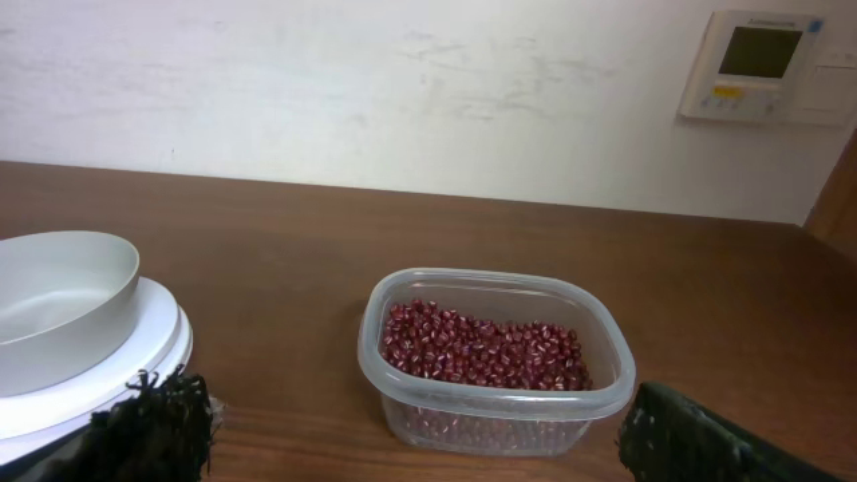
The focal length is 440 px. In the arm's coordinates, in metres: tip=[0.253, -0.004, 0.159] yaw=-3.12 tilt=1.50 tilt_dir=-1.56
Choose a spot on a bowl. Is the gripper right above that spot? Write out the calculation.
Bowl: pixel (67, 268)
Where the gripper would land: below the picture
Offset right in the picture ≈ -0.246 m
Offset up in the picture ≈ 0.189 m
Picture right, in the arm's axes = (cos(yaw), sin(yaw)) = (cos(-3.12), sin(-3.12)) = (-1.000, -0.022)
Picture up, in the arm's axes = (-sin(yaw), cos(yaw)) = (0.022, -1.000)
Move = offset right × picture right + offset up × picture up = -0.246 × (-1.000, -0.022) + 0.189 × (0.022, -1.000) = (0.250, -0.184) m
Goal = tip + move = (0.253, -0.004) + (0.250, -0.184) = (0.503, -0.188) m
Distance to move = √(0.250² + (-0.184)²) = 0.310 m
Lined up (within 0.02 m)? 0.310 ≥ 0.02, so no
